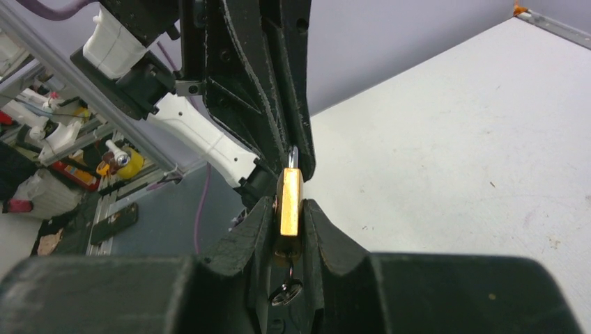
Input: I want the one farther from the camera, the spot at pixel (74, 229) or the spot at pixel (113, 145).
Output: The spot at pixel (74, 229).
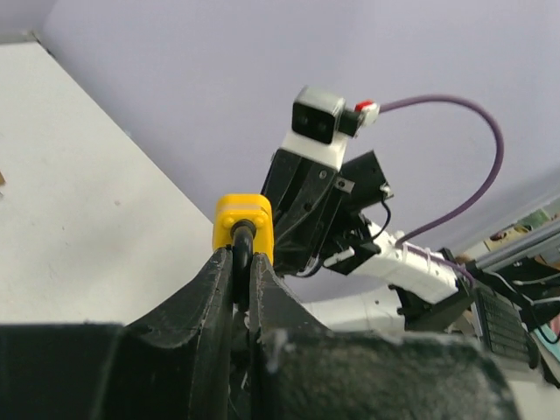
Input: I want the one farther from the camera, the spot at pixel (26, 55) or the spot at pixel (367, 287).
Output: The spot at pixel (367, 287).
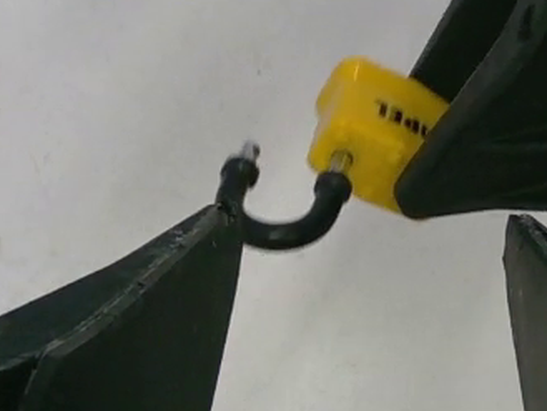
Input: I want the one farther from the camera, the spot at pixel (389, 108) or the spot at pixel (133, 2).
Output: The spot at pixel (133, 2).
